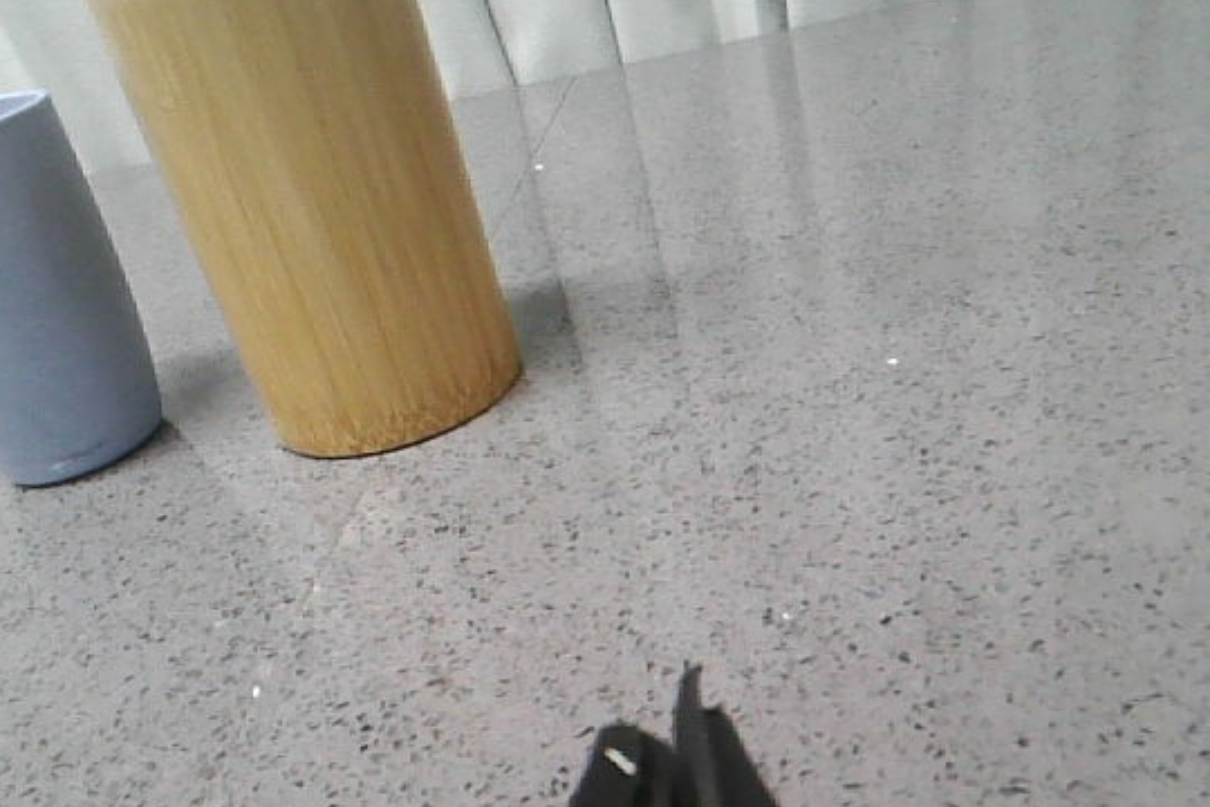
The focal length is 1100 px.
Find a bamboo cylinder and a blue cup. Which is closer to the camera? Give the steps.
Bamboo cylinder: pixel (308, 205), depth ~ 28.5 cm
Blue cup: pixel (30, 297), depth ~ 32.1 cm
Compare the depths: 28.5 < 32.1
Closer: bamboo cylinder
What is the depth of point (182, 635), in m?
0.266
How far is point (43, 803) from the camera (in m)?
0.225
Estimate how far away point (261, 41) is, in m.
0.265
